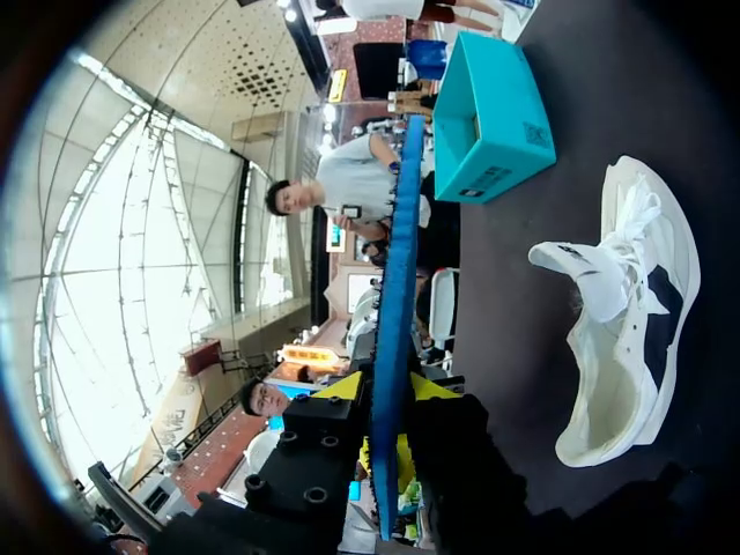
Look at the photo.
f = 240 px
Compute the depth of point (230, 466) in camera coordinates. In cm, please. Just the number. Answer: 187
If you stretched a string from point (287, 167) straight to point (478, 168), how long would it be, in cm? Just the number. Answer: 649
the depth at point (306, 290), in cm? Just the number. Answer: 753
Tell me the distance from the viewpoint to point (308, 83). In cm, please. Just the number. Answer: 436
please estimate depth for point (287, 167)
In cm, please. Just the number. Answer: 549
Going by depth from the camera, is point (295, 256) the nearer one relative to point (208, 260)? Answer: No.
